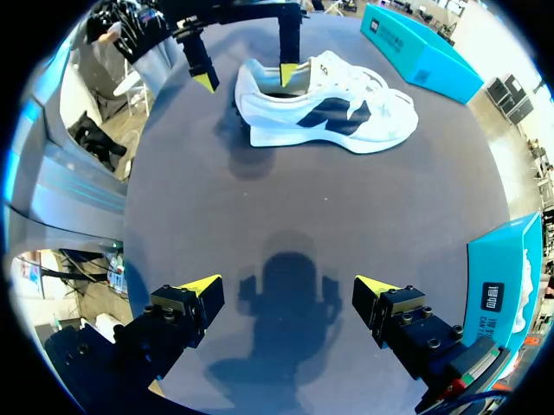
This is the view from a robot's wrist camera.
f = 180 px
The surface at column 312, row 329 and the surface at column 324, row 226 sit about 0.14 m from each other.
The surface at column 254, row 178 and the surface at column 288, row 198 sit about 0.06 m from each other.
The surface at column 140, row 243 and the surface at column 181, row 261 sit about 0.10 m from each other.
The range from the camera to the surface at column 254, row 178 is 0.25 m.
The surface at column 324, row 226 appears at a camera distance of 0.23 m.
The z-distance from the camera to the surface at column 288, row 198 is 0.24 m.
